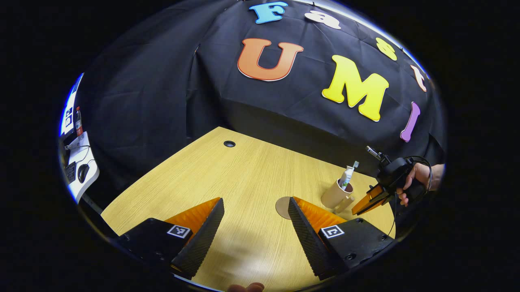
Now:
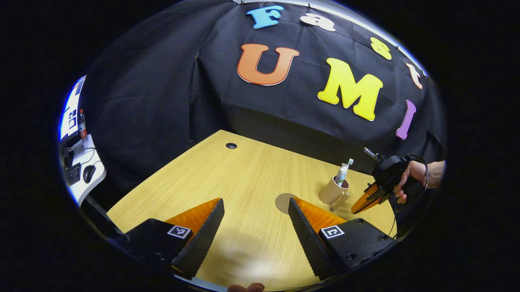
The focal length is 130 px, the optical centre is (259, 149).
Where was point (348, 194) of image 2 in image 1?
[352, 198]
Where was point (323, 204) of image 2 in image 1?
[326, 208]
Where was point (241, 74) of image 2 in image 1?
[242, 69]
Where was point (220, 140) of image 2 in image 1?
[218, 137]
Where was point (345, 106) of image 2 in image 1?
[350, 105]
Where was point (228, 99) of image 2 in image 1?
[228, 95]
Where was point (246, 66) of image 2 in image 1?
[247, 61]
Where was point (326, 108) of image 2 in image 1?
[331, 106]
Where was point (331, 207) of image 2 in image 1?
[333, 211]
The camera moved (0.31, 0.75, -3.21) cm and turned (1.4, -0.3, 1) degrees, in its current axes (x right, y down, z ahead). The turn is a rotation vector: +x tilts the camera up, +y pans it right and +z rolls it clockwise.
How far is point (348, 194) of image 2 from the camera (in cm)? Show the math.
In image 1: (352, 198)
Lens distortion: too large to triangulate
Estimated depth: about 31.7 cm
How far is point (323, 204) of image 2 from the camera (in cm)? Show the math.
In image 1: (326, 208)
Lens distortion: too large to triangulate
Estimated depth: about 40.0 cm
